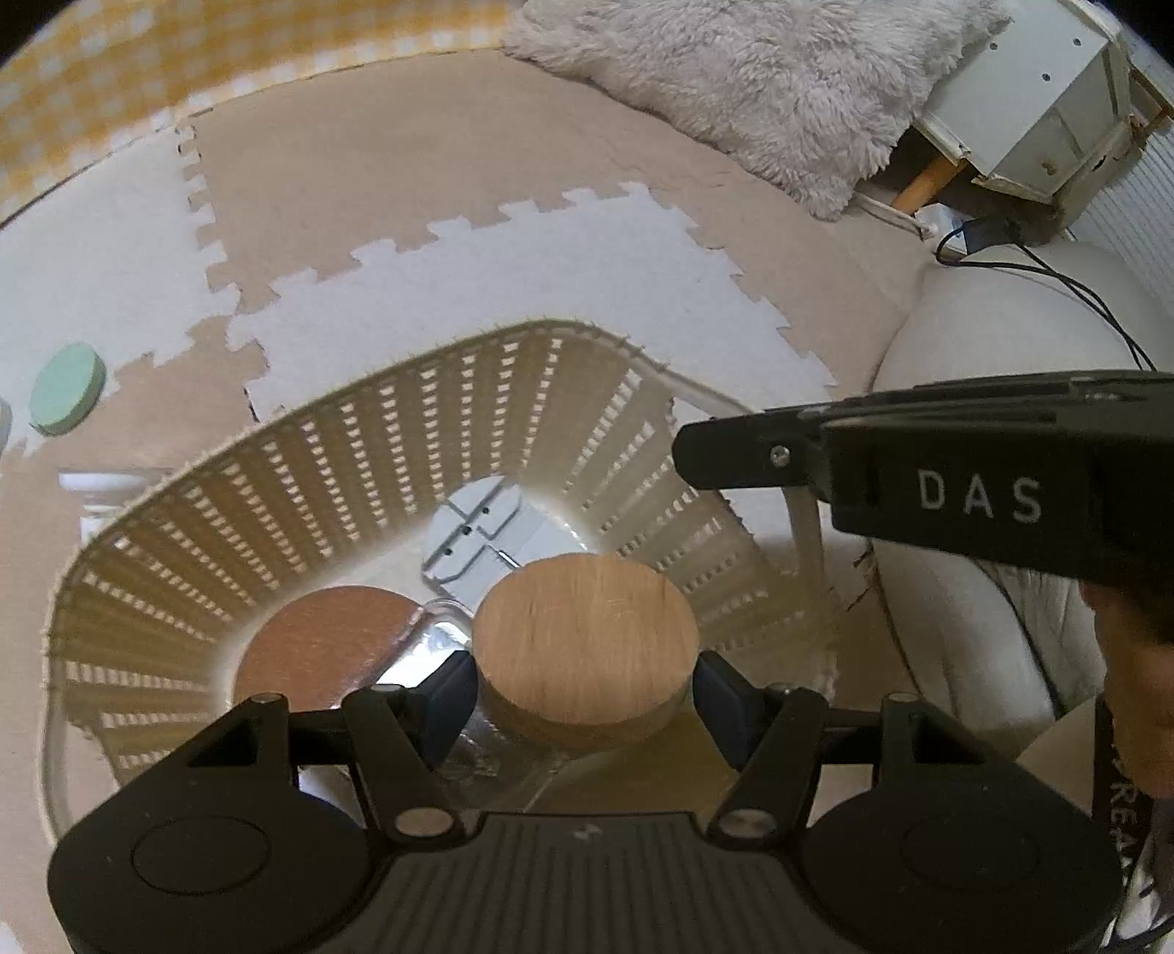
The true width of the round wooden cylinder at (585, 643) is 57 mm.
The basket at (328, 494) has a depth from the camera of 155 mm.
